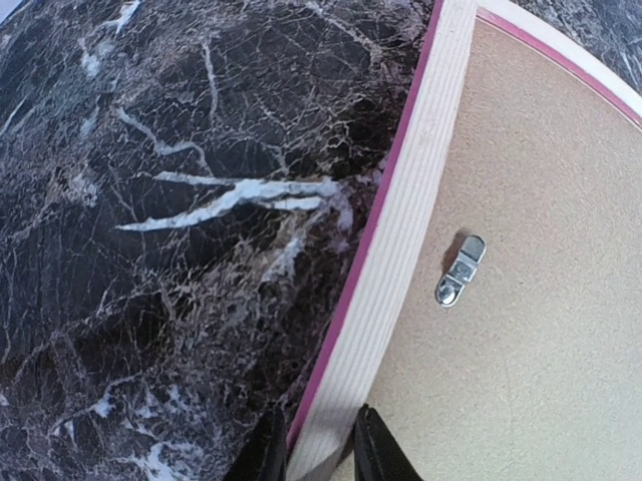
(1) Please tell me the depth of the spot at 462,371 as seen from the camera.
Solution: Maybe 4.1 inches.
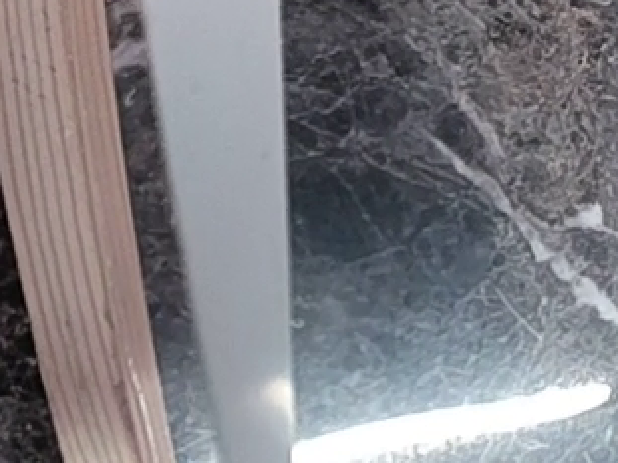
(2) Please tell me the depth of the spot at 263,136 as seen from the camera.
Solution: Maybe 5.2 inches.
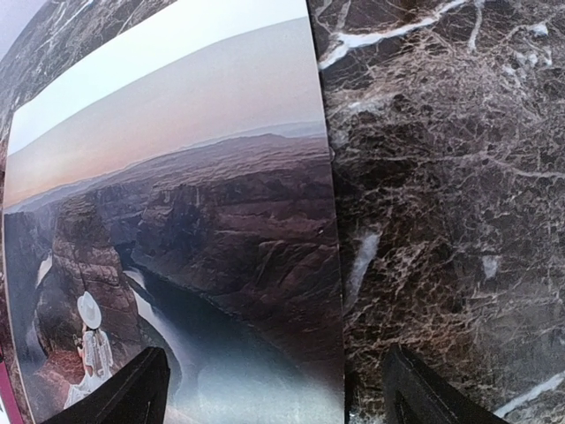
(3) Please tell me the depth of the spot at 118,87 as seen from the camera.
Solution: Maybe 6.2 inches.
